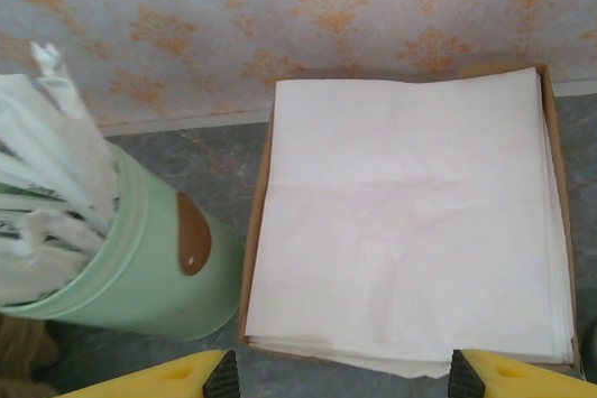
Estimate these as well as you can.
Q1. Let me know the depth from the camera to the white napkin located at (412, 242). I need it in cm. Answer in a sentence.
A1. In camera coordinates, the white napkin located at (412, 242) has a depth of 29.9 centimeters.

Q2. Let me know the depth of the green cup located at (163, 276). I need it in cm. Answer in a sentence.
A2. In camera coordinates, the green cup located at (163, 276) has a depth of 26.7 centimeters.

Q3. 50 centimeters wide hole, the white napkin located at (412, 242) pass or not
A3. yes

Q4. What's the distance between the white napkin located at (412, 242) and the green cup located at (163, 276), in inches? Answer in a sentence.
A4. Measured point to point, the white napkin located at (412, 242) and the green cup located at (163, 276) are 6.3 inches apart.

